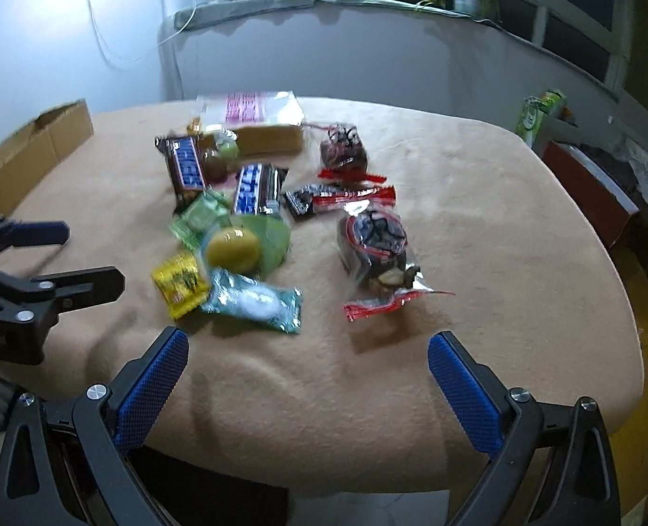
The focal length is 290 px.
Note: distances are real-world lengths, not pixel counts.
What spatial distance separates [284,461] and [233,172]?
223mm

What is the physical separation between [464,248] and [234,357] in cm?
16.5

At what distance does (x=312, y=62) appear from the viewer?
2.136 feet

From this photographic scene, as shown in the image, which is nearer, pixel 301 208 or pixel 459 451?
pixel 459 451

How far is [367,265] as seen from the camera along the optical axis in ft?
0.479

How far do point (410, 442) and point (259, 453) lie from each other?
66 millimetres

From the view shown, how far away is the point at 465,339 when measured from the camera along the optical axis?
0.141 meters

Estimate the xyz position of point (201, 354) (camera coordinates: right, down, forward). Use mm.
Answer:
(-57, 44, 124)

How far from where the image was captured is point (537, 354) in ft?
0.435

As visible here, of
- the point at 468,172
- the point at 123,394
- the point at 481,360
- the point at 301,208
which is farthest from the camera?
the point at 468,172

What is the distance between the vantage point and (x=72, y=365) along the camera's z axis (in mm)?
107

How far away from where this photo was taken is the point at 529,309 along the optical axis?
154 millimetres

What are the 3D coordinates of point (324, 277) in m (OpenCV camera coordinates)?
(0.000, 0.008, 0.164)

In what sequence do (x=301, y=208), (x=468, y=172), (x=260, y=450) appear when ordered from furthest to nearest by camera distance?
(x=468, y=172)
(x=301, y=208)
(x=260, y=450)

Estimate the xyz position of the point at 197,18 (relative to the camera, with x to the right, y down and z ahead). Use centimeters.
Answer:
(-34.9, -69.9, 54.3)

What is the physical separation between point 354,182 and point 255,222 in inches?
3.84

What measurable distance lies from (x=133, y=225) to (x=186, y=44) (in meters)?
0.798

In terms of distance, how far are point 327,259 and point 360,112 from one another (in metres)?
0.289

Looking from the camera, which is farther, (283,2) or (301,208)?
(283,2)

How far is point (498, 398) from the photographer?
0.067m

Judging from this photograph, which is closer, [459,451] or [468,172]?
[459,451]

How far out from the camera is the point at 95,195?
0.653 feet

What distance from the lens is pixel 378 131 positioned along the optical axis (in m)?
0.321
